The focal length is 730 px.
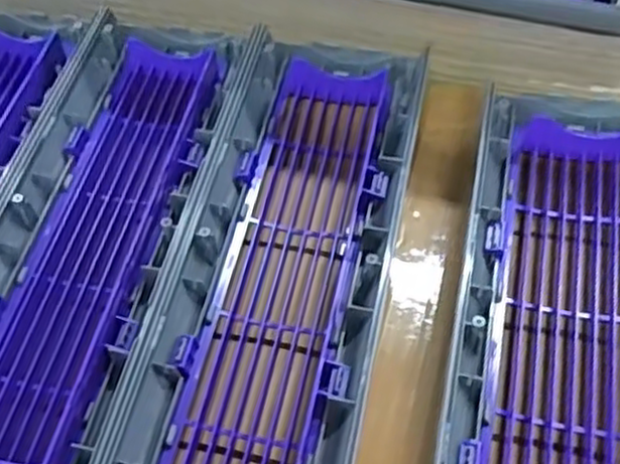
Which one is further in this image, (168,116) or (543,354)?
(168,116)

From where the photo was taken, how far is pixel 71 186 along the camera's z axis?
0.337 m

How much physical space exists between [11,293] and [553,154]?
0.246 metres

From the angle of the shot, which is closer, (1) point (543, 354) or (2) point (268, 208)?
(1) point (543, 354)

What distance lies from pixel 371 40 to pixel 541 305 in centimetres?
18.6

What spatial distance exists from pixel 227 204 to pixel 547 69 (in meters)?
0.198

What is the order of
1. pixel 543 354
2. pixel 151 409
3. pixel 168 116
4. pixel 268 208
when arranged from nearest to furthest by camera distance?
pixel 151 409 → pixel 543 354 → pixel 268 208 → pixel 168 116

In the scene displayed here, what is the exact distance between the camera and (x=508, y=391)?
10.82 inches

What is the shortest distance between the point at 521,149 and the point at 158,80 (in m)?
0.183

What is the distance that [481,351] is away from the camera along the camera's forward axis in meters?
0.283

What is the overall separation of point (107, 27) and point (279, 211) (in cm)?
14.6

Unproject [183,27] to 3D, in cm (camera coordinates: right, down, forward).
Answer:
(-7.1, -11.2, 41.5)

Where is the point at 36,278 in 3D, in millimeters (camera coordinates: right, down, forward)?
(-117, 20, 303)

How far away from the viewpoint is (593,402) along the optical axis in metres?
0.273

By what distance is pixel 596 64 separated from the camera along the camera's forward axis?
1.364 feet

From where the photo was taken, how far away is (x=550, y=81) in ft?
1.325

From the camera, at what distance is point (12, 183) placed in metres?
0.318

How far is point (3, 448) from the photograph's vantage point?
255 millimetres

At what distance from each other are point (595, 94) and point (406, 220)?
13.5cm

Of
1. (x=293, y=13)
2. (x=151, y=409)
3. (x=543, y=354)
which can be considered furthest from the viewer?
(x=293, y=13)

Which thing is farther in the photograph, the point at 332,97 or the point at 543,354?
the point at 332,97

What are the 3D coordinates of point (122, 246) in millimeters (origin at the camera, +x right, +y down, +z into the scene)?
(-83, 6, 314)

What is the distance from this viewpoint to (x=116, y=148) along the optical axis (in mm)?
354
